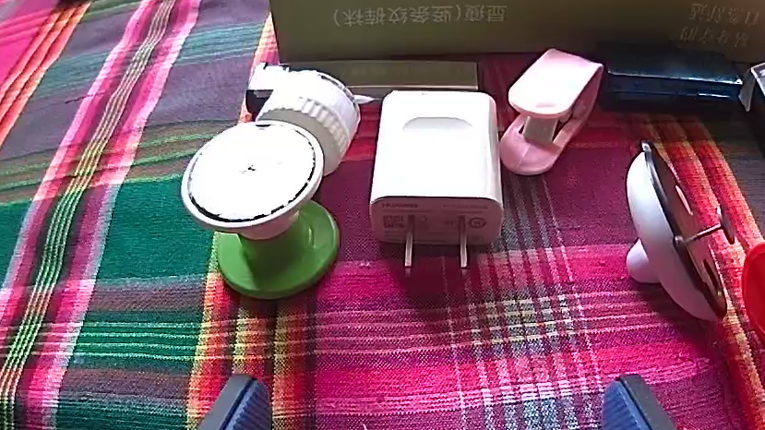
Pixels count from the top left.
Which vertical edge of the frame is the closest one to the open green box seen at (555, 17), left or right?
a. right
b. left
Answer: a.
Which horizontal direction in the image must a gripper holding the white charger go to deliver it to the pink clip, left or right?
a. left
b. right
Answer: b.
Sliding the pink clip straight sideways out of the frame, which way is the longer trip, right or left?
a. right
b. left
Answer: b.
